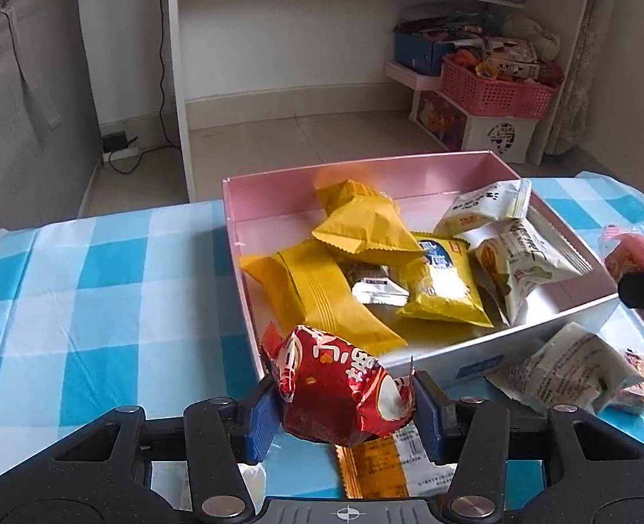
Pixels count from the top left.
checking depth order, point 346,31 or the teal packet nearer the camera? I don't see a teal packet.
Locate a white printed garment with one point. This image doesn't seem to have a white printed garment in it.
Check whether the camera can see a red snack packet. Yes.
